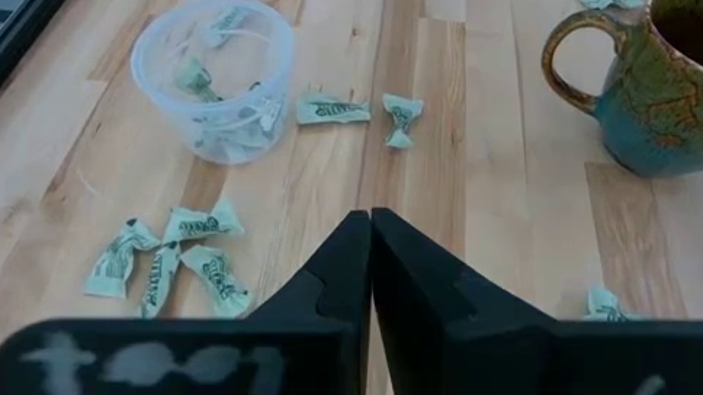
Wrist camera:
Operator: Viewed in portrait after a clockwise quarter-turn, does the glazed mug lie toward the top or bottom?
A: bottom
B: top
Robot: A
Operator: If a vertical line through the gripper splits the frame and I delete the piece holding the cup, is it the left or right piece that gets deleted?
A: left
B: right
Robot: A
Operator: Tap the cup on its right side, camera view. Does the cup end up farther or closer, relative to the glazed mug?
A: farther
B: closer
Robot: A
